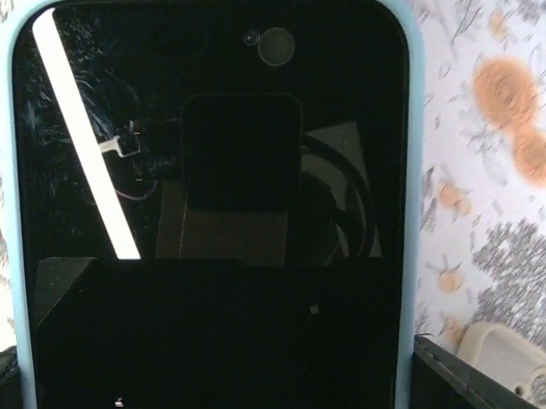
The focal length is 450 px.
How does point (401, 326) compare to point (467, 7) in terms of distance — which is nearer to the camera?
point (401, 326)

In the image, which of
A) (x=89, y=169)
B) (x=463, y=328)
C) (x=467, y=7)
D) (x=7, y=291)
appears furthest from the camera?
(x=467, y=7)

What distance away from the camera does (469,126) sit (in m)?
0.276

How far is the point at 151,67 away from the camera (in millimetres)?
75

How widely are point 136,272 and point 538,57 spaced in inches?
12.20

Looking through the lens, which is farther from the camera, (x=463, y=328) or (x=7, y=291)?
(x=463, y=328)

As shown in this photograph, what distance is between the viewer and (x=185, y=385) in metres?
0.083

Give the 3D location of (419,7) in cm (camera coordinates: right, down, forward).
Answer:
(8.4, -11.4, 27.4)

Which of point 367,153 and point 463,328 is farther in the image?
point 463,328

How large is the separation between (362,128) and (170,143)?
3.4cm

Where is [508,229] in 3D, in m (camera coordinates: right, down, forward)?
(0.133, 0.015, 0.277)

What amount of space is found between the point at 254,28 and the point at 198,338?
56 millimetres

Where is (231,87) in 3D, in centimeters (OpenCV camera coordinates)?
(-0.7, -2.0, 7.7)

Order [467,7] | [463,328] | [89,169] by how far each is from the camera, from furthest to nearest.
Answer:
[467,7] → [463,328] → [89,169]

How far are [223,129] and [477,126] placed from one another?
0.784 feet

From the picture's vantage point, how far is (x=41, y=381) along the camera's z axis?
0.257 ft

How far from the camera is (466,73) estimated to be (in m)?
0.280

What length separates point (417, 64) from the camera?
0.265 ft

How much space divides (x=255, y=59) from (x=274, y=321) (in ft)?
0.154

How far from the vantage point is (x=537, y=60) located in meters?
0.302

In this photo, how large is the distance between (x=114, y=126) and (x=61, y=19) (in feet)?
0.065

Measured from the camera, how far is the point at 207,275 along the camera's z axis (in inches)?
3.17

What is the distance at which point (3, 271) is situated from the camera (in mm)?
175
